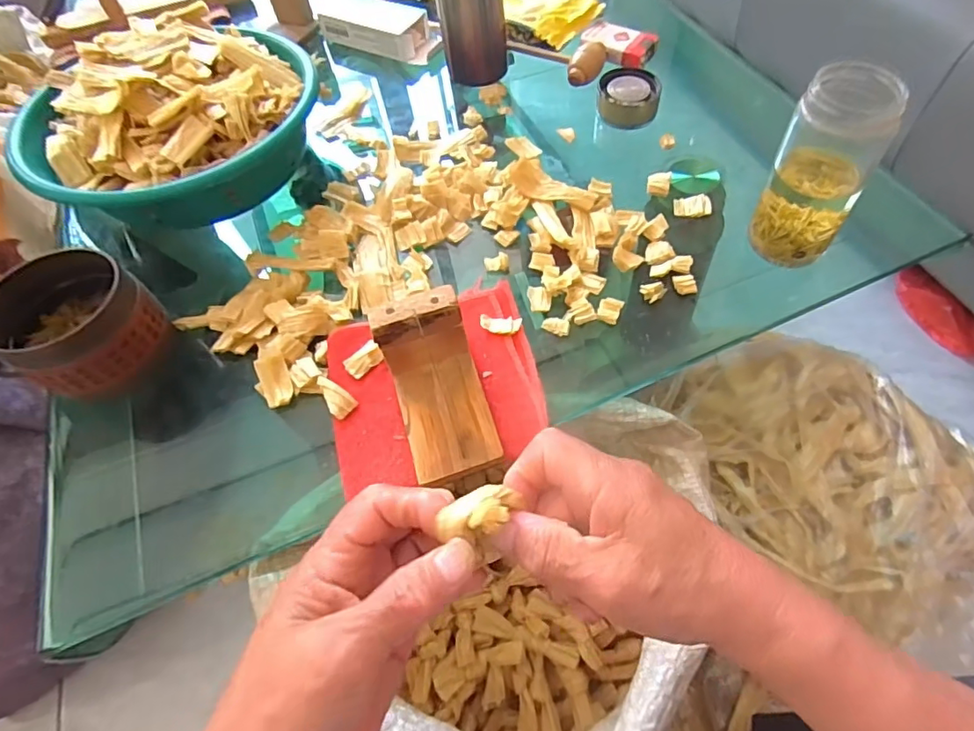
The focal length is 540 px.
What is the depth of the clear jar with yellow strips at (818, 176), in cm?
43.3
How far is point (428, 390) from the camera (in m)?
0.34
